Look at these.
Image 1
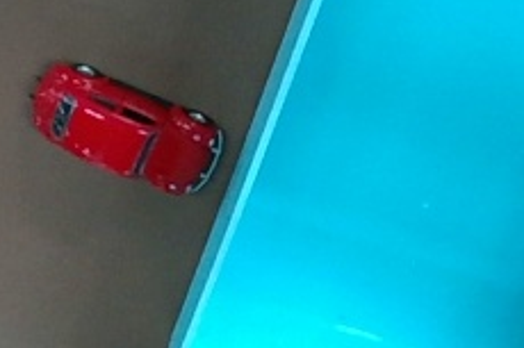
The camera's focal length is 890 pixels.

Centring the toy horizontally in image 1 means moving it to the right.
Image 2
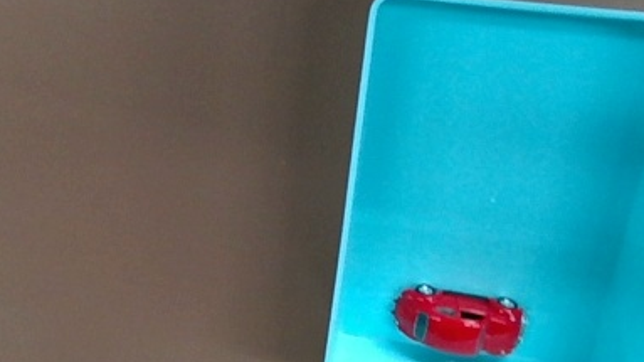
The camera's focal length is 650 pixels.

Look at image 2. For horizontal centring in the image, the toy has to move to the left.
